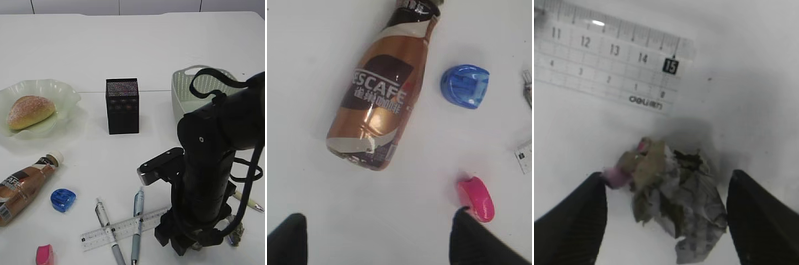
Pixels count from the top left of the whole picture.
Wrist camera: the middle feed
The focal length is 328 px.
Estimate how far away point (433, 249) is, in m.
0.34
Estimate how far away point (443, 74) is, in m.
0.31
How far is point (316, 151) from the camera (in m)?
0.30
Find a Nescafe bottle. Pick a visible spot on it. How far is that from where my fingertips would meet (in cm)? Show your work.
Where the fingertips would meet: pixel (379, 236), depth ≈ 12.0 cm
Nescafe bottle: pixel (379, 100), depth ≈ 24.7 cm
Ahead = object depth - fingertip depth = 24.7 - 12.0 = 12.7 cm
Right of the fingertips ≈ 0.3 cm
Down from the fingertips ≈ -6.8 cm
Straight-line distance = √(ahead² + right² + down²) = √(12.7² + 0.3² + (-6.8)²) = 14.4 cm
